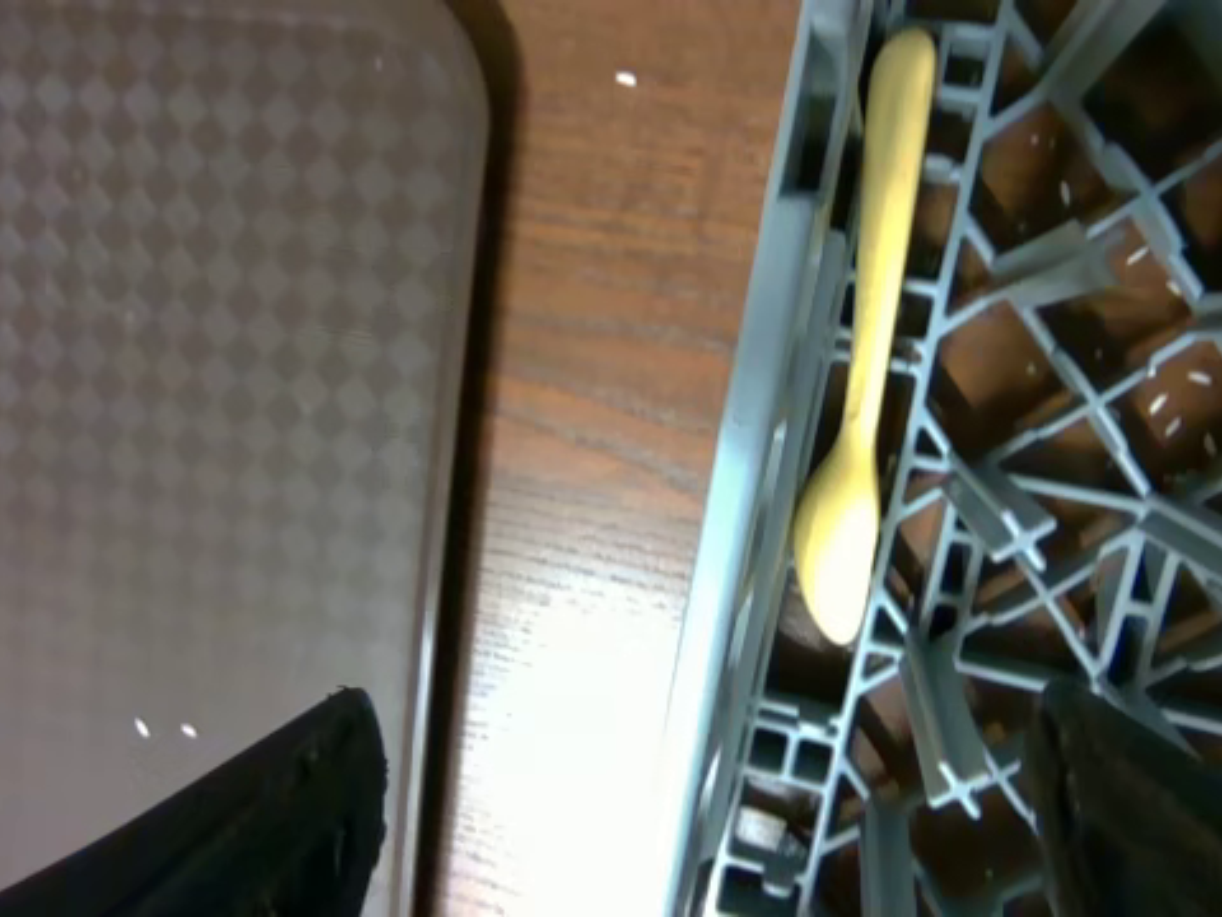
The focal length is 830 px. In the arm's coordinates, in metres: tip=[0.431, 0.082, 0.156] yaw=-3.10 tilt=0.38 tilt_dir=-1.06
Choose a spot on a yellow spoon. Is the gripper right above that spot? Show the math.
Yellow spoon: pixel (864, 334)
Spot straight below the gripper: (754, 594)
Gap right in the picture ≈ 0.021 m
Gap up in the picture ≈ 0.055 m
Picture right, in the arm's axes = (cos(yaw), sin(yaw)) = (cos(-3.10), sin(-3.10)) = (-0.999, -0.042)
Picture up, in the arm's axes = (-sin(yaw), cos(yaw)) = (0.042, -0.999)
Move = gap right * picture right + gap up * picture up = 0.021 * (-0.999, -0.042) + 0.055 * (0.042, -0.999) = (-0.019, -0.056) m
Target = tip + move = (0.431, 0.082) + (-0.019, -0.056) = (0.412, 0.026) m
Distance to move = sqrt((-0.019)^2 + (-0.056)^2) = 0.059 m
Lined up (within 0.02 m)? 0.059 >= 0.02, so no
